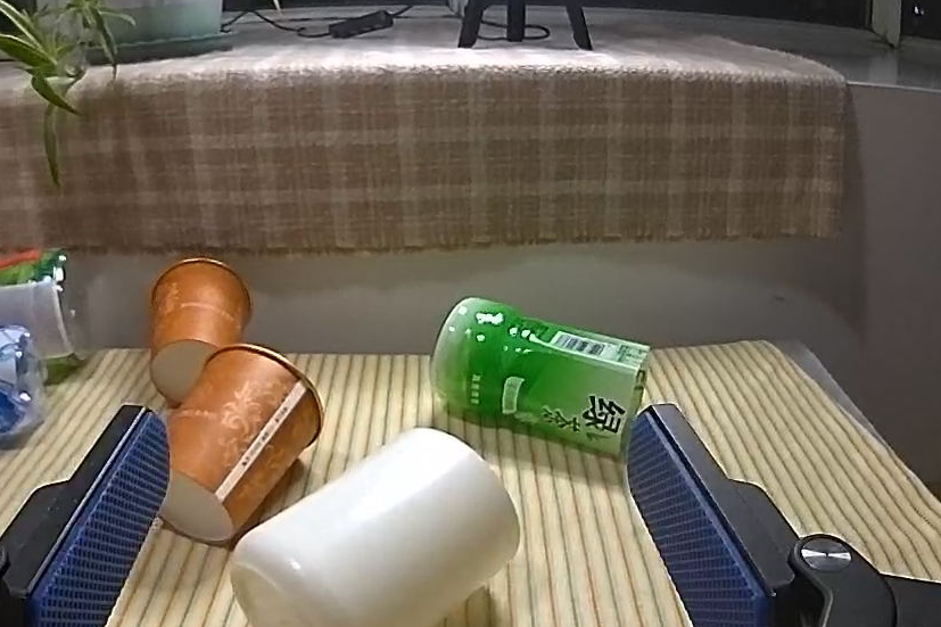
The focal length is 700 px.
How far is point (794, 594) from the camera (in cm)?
6.8
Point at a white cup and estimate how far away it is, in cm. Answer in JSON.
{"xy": [339, 585], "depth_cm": 20.8}
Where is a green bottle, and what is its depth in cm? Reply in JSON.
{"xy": [516, 370], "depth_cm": 37.1}
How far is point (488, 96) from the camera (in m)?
0.460
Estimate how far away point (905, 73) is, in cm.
112.7
